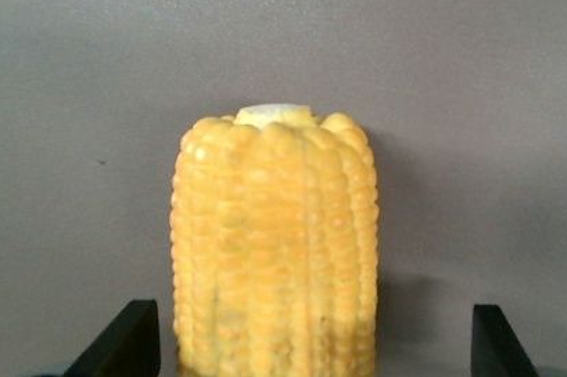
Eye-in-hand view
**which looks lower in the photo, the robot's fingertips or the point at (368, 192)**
the robot's fingertips

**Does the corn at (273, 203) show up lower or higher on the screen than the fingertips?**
higher

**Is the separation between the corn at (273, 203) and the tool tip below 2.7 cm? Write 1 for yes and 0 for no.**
0

